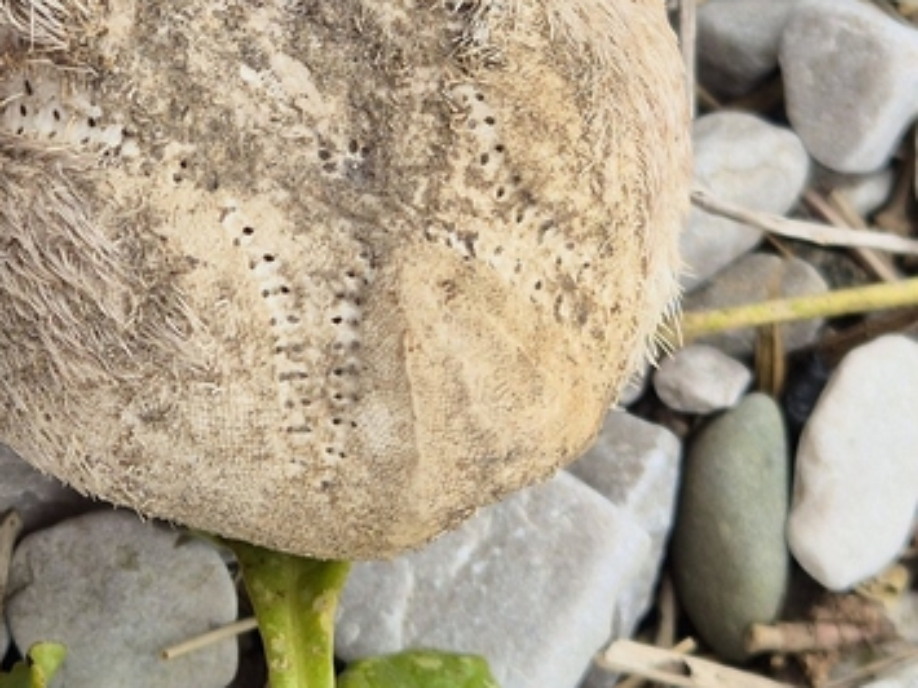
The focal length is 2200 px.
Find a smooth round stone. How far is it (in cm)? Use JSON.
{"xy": [733, 526], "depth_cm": 18.2}
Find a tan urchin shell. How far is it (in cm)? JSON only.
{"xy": [275, 133], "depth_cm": 14.8}
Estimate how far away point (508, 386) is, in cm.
15.0
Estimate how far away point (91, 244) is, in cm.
14.7
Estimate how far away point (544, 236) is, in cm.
15.0
